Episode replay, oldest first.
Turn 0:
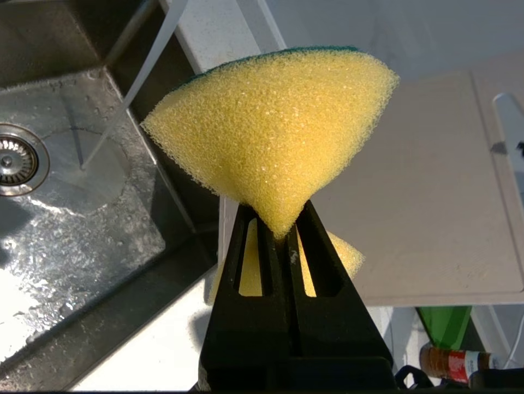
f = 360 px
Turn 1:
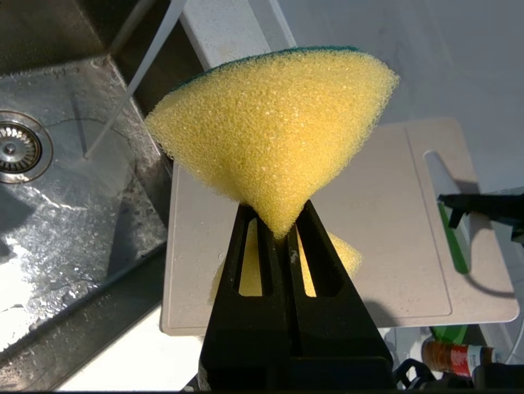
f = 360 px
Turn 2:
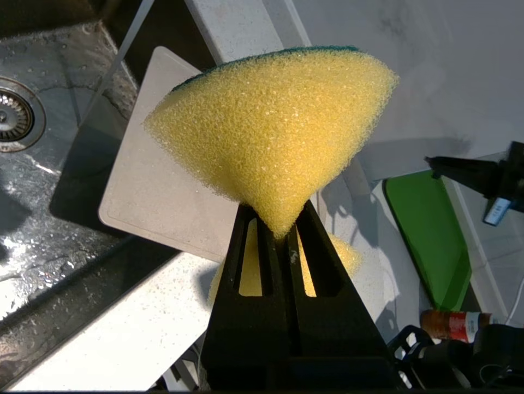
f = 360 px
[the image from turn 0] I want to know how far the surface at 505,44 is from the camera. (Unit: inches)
19.6 inches.
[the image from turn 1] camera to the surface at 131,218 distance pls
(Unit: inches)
25.2 inches.
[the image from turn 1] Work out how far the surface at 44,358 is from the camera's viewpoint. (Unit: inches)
19.5 inches.
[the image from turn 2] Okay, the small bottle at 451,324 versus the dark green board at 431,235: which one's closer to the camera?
The small bottle.
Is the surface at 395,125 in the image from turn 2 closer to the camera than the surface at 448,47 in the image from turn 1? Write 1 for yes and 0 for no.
0
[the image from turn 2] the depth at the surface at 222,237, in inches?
19.1 inches.
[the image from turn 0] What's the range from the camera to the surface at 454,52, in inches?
21.0 inches.
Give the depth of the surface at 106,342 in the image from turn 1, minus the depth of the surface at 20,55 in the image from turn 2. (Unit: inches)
-6.0 inches.
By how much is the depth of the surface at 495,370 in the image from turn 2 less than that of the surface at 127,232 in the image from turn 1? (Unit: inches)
5.5 inches.
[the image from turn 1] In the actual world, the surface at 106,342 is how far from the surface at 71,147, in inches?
14.0 inches.
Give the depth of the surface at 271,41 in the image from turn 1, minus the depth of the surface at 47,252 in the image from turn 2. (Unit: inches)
5.8 inches.
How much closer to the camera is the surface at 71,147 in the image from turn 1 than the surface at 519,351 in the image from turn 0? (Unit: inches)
18.5 inches.
